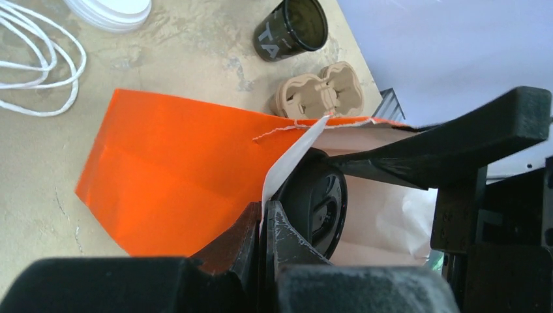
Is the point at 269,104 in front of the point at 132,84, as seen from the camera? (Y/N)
N
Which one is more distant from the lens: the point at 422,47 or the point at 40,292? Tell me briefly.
The point at 422,47 is the more distant one.
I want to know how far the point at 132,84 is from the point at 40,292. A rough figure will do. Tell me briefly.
Roughly 35 cm in a straight line.
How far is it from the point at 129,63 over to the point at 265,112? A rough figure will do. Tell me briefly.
About 21 cm.
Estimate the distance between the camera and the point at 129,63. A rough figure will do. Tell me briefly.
It's 33 cm away.
